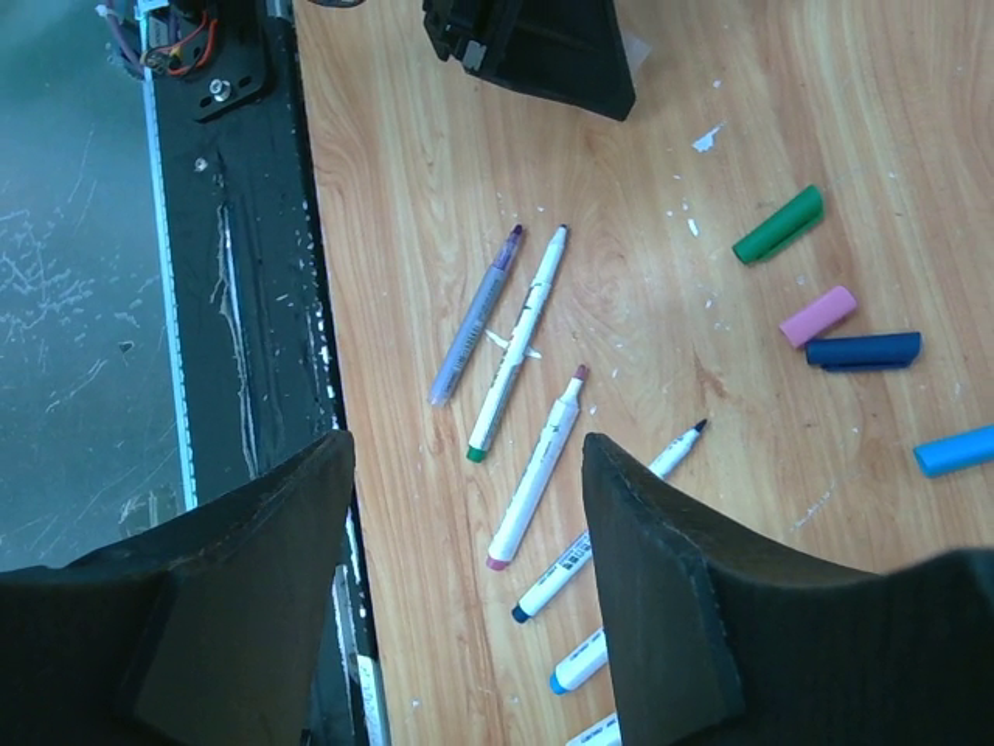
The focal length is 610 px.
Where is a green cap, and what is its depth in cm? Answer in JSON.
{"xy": [799, 216], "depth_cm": 26.3}
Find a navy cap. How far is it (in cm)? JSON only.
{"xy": [878, 350], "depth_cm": 24.7}
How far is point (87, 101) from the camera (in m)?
0.469
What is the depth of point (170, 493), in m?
0.405
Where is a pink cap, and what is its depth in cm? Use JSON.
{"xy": [836, 303], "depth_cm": 25.4}
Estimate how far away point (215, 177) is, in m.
0.406
